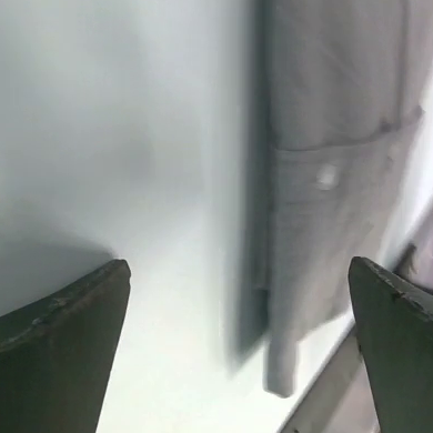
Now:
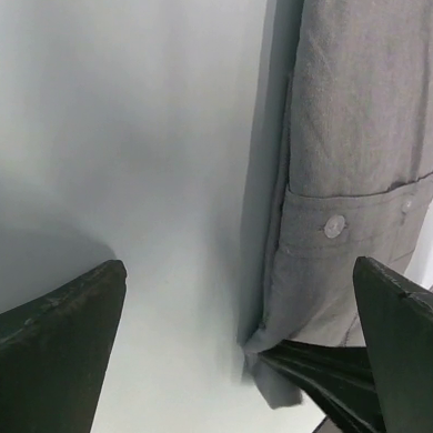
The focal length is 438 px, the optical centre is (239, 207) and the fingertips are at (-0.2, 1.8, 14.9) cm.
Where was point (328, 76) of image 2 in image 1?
[306, 23]
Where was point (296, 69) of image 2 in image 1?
[273, 19]
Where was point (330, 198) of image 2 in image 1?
[320, 149]
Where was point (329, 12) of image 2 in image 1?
out of view
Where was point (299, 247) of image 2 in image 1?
[294, 204]
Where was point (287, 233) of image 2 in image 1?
[281, 192]
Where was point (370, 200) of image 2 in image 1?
[358, 147]
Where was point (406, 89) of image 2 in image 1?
[386, 29]
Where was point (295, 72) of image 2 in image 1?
[272, 22]
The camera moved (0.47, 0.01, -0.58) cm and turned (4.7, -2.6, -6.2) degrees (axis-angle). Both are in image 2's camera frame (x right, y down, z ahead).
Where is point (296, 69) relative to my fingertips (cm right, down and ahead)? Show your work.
Match in image 1: (273, 19)
Lens distortion: small, but the shift is too small to rely on once the turn is undone
Estimated depth ≈ 18.5 cm
Right of the camera = (x - centre x) × depth / focal length = (296 - 239) × 18.5 / 438 = 2.4 cm
Down from the camera = (y - centre y) × depth / focal length = (69 - 207) × 18.5 / 438 = -5.8 cm
Offset = (right, down, depth) - fingertips = (2.4, -5.8, 18.5) - (-0.2, 1.8, 14.9) = (2.6, -7.6, 3.6) cm
Is that point where the fingertips would close? no
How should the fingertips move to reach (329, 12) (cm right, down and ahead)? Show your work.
Match in image 1: out of view, so can't triangulate
Estimated depth ≈ 17.9 cm
Right of the camera = (x - centre x) × depth / focal length = (329 - 239) × 17.9 / 438 = 3.7 cm
Down from the camera = (y - centre y) × depth / focal length = (12 - 207) × 17.9 / 438 = -8.0 cm
Offset = (right, down, depth) - fingertips = (3.7, -8.0, 17.9) - (-0.2, 1.8, 14.9) = (3.9, -9.8, 3.0) cm
Is that point where the fingertips would close? no
